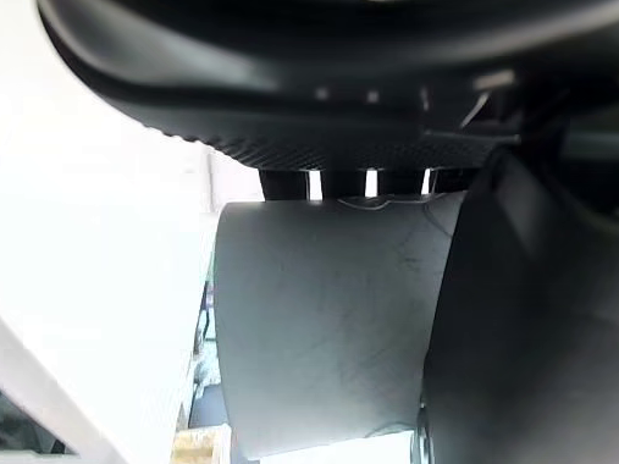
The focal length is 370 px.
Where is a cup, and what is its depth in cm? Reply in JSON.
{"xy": [325, 326], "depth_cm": 8.4}
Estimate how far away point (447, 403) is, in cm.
7.1
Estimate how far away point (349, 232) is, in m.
0.094
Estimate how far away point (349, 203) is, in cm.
10.3
